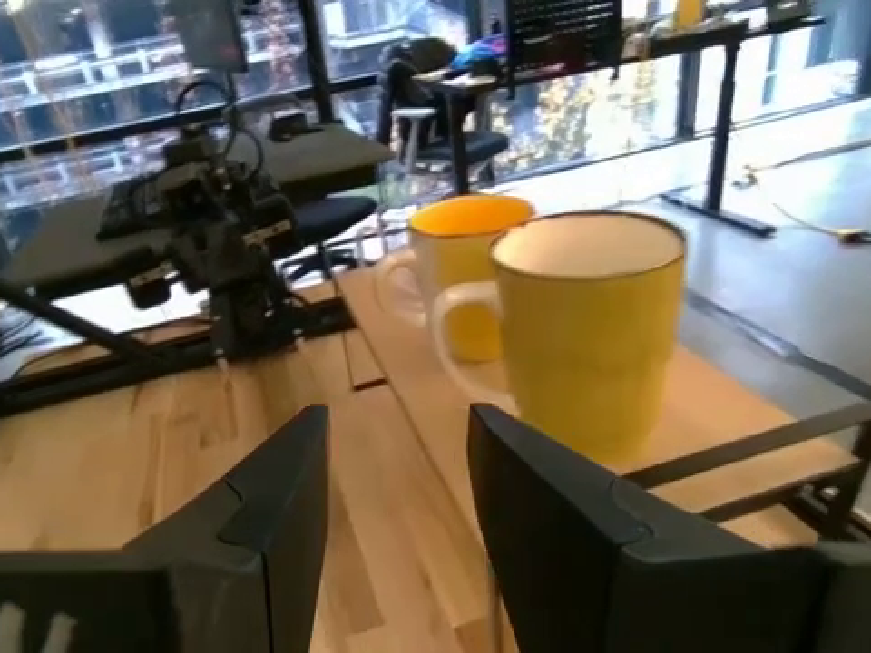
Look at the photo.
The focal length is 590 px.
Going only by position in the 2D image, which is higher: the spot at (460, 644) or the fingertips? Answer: the fingertips
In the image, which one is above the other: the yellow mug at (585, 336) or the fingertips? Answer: the yellow mug at (585, 336)
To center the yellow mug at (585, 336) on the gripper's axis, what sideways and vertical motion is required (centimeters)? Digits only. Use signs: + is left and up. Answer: (-10.0, -4.5)
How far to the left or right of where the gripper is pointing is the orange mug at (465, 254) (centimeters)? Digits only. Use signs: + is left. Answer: -6.4
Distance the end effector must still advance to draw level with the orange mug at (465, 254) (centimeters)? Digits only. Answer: 28.0
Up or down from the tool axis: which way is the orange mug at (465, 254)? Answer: down
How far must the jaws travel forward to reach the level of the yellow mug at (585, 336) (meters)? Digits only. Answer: 0.161
